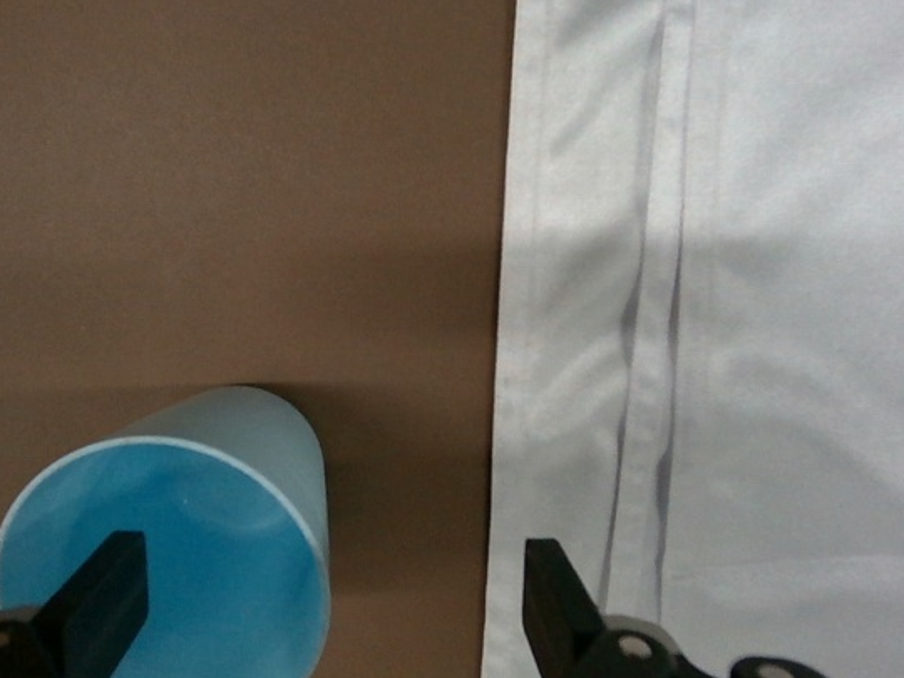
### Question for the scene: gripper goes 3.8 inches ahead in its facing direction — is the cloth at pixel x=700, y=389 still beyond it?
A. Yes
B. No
B. No

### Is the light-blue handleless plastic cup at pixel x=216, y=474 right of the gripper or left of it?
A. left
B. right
A. left

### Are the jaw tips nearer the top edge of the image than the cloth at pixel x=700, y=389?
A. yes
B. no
B. no

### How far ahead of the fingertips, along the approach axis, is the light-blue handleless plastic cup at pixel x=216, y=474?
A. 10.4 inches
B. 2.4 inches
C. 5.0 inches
B. 2.4 inches

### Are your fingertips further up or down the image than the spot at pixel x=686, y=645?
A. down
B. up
B. up

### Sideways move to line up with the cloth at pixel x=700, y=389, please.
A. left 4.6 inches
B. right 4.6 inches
B. right 4.6 inches

